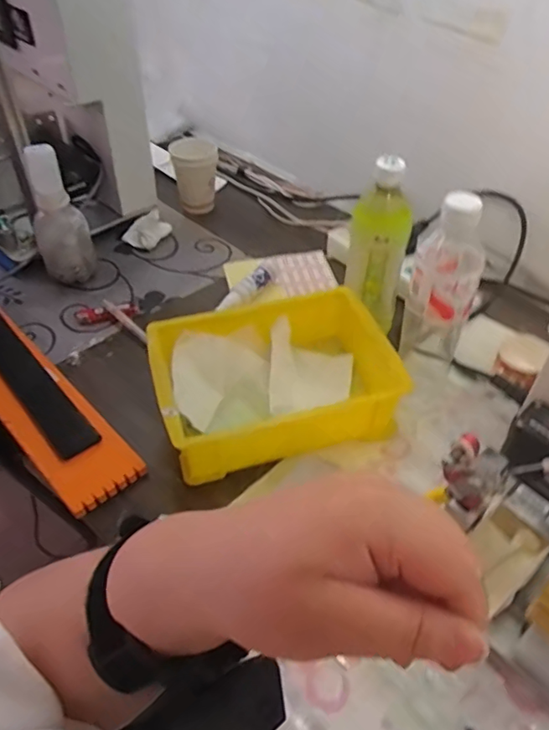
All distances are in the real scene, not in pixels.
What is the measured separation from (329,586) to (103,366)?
0.561 meters

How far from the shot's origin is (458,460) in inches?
15.93

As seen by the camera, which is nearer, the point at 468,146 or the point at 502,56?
the point at 502,56

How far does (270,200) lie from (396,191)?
0.424 metres

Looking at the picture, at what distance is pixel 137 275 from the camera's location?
0.804 meters

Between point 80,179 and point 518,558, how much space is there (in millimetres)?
738

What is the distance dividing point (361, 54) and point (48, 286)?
53.2 cm

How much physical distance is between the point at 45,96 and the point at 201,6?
0.477 metres

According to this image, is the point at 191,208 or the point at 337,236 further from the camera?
the point at 191,208

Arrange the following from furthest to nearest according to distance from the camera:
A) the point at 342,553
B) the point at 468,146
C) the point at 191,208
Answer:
the point at 191,208 → the point at 468,146 → the point at 342,553

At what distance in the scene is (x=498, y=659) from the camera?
0.429 meters

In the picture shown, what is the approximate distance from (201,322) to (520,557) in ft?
1.283

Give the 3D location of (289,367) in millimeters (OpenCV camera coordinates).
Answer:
(17, 2, 621)

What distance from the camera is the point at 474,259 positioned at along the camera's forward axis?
1.631 feet

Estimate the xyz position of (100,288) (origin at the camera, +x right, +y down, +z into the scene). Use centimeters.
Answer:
(-24.3, -10.7, 77.7)

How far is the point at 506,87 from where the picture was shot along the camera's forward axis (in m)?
0.656

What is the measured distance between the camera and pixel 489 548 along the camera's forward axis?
465mm

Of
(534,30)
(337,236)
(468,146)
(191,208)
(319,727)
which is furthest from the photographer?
(191,208)

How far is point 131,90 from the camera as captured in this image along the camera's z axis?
2.535ft

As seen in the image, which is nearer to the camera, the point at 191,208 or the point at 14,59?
the point at 14,59

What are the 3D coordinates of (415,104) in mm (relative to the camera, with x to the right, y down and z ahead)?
(185, -343, 744)

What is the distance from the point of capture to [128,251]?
84.5 cm

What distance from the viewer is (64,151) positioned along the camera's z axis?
0.760 metres
